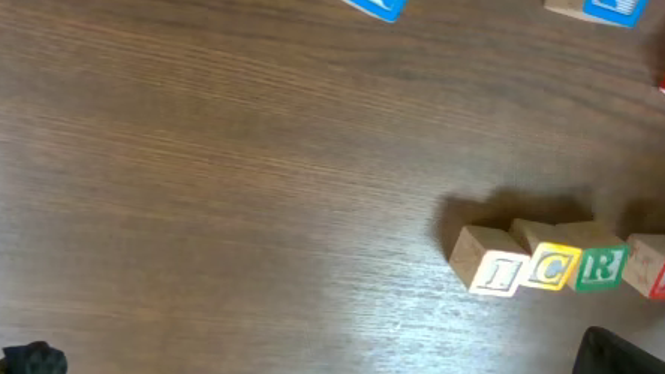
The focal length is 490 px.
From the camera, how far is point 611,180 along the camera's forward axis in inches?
12.24

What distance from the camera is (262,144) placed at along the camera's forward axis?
25.8 centimetres

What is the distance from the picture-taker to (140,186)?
254 mm

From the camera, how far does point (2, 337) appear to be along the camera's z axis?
27.4cm

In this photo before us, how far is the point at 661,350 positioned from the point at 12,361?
44.7 centimetres

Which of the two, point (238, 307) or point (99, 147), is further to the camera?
point (238, 307)

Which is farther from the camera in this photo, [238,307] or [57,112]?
[238,307]

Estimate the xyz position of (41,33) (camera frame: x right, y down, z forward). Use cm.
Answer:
(-13.4, -7.1, 21.6)

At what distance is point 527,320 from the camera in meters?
0.347

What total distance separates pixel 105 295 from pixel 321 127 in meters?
0.159

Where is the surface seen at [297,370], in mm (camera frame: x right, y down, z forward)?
(-24, 125, 327)

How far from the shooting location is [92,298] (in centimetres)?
27.6

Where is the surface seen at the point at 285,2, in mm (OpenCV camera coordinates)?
(-23, -88, 232)

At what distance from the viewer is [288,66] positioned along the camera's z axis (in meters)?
0.244

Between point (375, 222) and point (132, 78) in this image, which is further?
point (375, 222)

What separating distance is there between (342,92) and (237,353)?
181mm

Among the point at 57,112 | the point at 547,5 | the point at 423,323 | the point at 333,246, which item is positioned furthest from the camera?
the point at 423,323

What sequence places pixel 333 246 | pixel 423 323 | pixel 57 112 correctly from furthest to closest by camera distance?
1. pixel 423 323
2. pixel 333 246
3. pixel 57 112

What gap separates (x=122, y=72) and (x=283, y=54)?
0.259 ft

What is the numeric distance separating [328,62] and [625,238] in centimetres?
23.6

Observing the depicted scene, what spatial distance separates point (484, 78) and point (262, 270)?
0.543 ft

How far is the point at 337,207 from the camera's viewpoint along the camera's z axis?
11.10 inches

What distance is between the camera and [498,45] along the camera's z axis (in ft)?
0.857
